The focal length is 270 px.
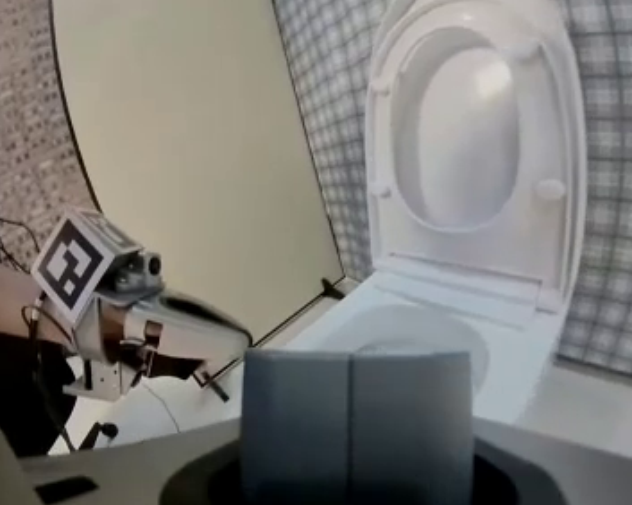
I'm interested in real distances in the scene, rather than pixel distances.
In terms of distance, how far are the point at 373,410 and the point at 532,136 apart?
0.389 m

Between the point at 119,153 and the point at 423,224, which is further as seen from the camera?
the point at 119,153

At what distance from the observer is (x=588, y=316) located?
1.529ft

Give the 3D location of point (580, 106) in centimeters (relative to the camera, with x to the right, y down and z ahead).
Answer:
(32.5, -19.7, 22.4)

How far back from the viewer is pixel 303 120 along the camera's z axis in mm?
1198

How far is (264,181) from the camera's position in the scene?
1.140 metres

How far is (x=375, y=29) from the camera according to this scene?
65.7cm

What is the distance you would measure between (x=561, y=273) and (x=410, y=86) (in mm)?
395

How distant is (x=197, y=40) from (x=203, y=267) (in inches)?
34.15

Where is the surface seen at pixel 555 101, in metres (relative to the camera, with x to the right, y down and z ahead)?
(0.289, -0.198, 0.235)

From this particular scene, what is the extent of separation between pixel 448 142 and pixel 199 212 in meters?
0.873

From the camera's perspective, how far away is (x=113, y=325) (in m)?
0.201

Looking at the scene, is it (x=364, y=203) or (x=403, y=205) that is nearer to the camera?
(x=403, y=205)

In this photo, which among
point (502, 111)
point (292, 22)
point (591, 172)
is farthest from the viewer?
point (292, 22)

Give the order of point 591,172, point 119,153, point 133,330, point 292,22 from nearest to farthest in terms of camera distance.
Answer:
1. point 133,330
2. point 591,172
3. point 119,153
4. point 292,22

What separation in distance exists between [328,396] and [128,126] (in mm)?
1072

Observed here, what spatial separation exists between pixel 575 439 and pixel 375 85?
920 mm

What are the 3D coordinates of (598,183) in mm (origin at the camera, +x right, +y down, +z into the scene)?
(570, -157, 370)

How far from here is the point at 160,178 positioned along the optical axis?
0.886 m

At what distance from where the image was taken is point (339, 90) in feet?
2.964

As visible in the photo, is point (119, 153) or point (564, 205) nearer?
point (564, 205)

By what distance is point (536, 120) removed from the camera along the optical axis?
0.857ft

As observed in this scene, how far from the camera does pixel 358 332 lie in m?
0.483
